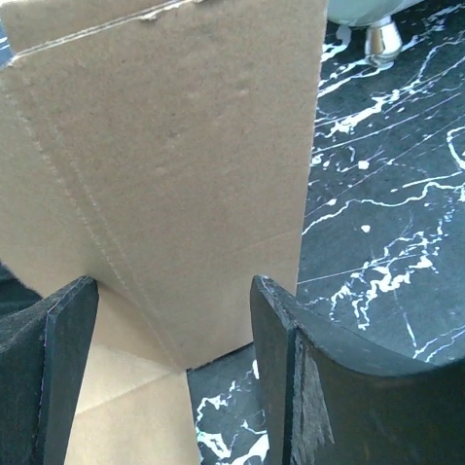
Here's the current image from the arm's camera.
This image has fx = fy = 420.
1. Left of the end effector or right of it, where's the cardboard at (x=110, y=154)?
Left
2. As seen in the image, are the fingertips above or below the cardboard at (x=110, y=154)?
Below
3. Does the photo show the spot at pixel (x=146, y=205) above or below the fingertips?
Above
